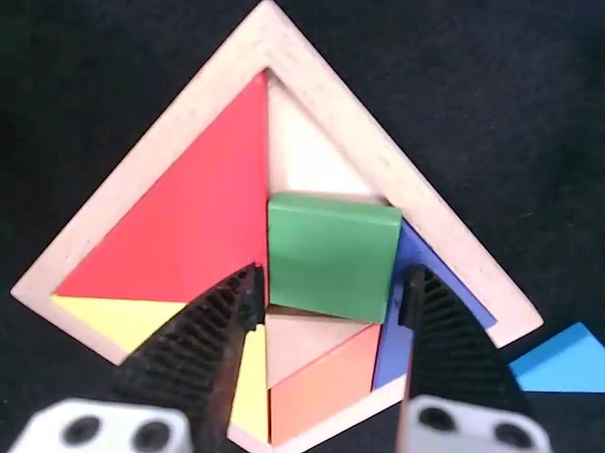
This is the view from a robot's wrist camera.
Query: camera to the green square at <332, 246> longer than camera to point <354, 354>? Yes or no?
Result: no
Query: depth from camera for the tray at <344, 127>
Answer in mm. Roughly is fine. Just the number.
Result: 114
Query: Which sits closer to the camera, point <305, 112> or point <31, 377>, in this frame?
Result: point <305, 112>
